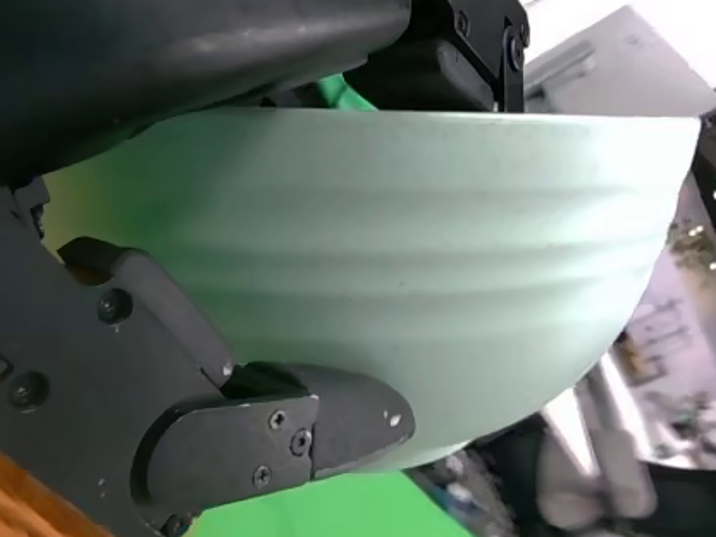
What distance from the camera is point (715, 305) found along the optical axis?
529.7cm

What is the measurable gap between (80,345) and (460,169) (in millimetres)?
72

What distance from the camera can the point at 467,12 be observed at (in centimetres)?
14.1

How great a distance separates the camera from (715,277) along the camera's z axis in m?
5.319

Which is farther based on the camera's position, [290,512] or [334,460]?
[290,512]

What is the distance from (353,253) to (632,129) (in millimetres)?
63

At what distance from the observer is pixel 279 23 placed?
8.6cm

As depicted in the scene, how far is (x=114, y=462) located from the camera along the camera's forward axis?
0.109m

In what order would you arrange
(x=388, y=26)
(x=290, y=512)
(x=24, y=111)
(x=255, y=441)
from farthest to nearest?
(x=290, y=512)
(x=255, y=441)
(x=388, y=26)
(x=24, y=111)

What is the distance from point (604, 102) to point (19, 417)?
1.454 metres

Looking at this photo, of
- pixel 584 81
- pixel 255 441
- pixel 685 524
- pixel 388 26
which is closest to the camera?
pixel 388 26

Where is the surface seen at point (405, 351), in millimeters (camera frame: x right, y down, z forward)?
(11, 18, 151)

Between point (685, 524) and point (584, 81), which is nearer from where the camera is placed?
point (584, 81)

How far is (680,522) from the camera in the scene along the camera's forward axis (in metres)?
2.013

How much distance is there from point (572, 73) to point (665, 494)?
138.3 centimetres

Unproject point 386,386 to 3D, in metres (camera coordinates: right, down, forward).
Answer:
(0.007, 0.026, 0.152)

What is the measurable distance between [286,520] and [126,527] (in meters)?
0.421

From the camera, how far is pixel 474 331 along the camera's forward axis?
15.2 centimetres

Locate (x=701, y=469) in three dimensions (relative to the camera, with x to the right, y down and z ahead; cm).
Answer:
(122.8, 72.0, 234.0)

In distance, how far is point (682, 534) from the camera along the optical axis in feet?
6.607

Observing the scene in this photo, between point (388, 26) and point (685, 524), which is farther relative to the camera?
point (685, 524)

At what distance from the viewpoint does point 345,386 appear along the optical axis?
14.2cm

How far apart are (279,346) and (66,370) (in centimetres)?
5.5
